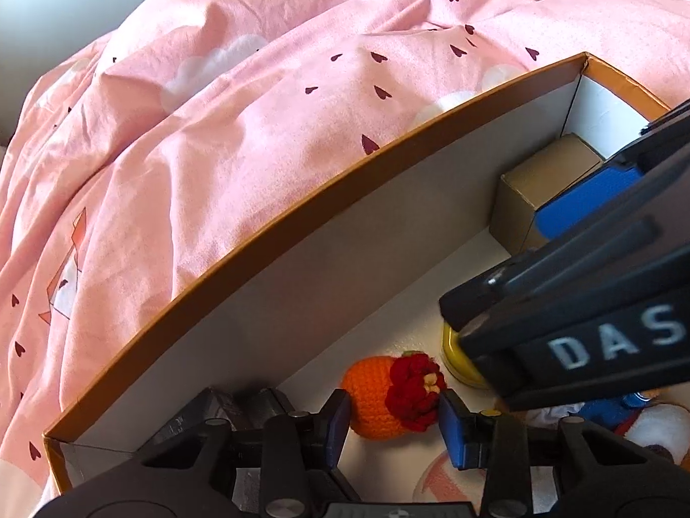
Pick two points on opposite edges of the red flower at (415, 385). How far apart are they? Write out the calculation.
Actual size ≈ 3.1 cm
Endpoints: (404, 427), (425, 354)
Size in the image = sqrt((425 - 404)^2 + (427 - 354)^2) = 76 px
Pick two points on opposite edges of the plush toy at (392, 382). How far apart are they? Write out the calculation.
Actual size ≈ 3.4 cm
Endpoints: (387, 355), (403, 433)
Size in the image = sqrt((403 - 387)^2 + (433 - 355)^2) = 80 px
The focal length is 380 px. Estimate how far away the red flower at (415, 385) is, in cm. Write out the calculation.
Distance from the camera = focal length * actual size / size in the image = 380 * 3.1 / 76 = 15.5 cm
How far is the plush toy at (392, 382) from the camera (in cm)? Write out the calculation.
Distance from the camera = focal length * actual size / size in the image = 380 * 3.4 / 80 = 16.1 cm
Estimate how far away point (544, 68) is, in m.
0.131
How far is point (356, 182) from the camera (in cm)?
12.1
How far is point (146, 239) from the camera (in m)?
0.221
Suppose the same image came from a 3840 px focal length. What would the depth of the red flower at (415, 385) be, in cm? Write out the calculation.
Distance from the camera = focal length * actual size / size in the image = 3840 * 3.1 / 76 = 156.6 cm
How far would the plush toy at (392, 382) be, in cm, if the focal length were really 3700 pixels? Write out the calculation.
Distance from the camera = focal length * actual size / size in the image = 3700 * 3.4 / 80 = 157.2 cm
